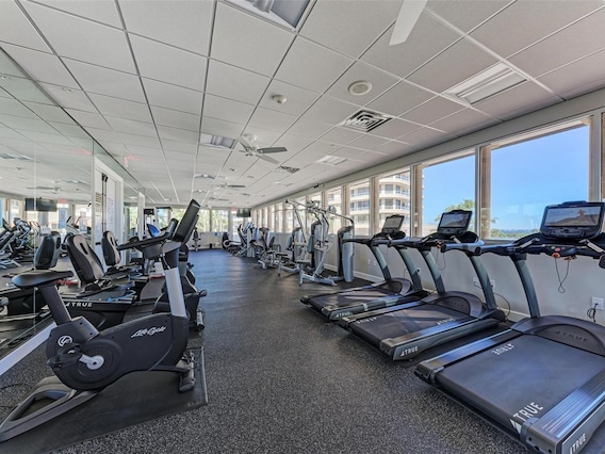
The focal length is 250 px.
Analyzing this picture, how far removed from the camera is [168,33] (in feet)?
6.63

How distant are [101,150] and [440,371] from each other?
6.52m

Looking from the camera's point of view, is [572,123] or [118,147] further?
[118,147]

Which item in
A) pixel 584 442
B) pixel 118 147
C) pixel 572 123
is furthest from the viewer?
pixel 118 147

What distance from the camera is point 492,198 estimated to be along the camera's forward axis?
3.80 metres

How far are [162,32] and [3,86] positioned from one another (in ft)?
7.73

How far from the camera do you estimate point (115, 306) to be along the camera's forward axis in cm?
303

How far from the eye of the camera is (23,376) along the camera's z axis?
2.05 m

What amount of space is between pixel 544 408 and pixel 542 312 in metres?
2.21

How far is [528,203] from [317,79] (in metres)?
3.24

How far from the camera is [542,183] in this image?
3236 millimetres

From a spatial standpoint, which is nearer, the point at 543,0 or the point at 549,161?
the point at 543,0

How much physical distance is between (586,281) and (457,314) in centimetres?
138

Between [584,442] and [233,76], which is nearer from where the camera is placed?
[584,442]

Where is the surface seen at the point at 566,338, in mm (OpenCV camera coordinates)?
(2437, 1029, 2284)

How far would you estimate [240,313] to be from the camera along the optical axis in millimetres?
3592

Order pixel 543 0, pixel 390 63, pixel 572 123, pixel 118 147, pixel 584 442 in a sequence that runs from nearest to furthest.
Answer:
pixel 584 442
pixel 543 0
pixel 390 63
pixel 572 123
pixel 118 147

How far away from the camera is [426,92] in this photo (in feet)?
9.21

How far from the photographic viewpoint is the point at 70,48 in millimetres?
2209

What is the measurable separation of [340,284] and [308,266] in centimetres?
167

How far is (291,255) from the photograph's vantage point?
805 centimetres

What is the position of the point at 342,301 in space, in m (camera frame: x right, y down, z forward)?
(0.60, 1.10, 3.72)

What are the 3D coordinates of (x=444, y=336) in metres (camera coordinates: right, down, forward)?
(1.47, 1.13, 2.57)
